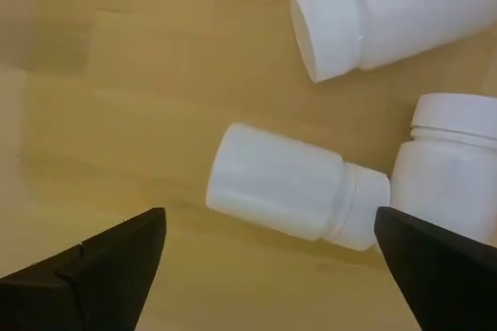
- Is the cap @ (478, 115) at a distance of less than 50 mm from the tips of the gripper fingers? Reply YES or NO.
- NO
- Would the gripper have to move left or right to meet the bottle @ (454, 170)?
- My answer: right.
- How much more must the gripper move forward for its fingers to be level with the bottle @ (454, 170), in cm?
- Looks like 0.6 cm.
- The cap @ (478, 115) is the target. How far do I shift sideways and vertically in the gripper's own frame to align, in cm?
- Shift 7.4 cm to the right and 3.6 cm up.
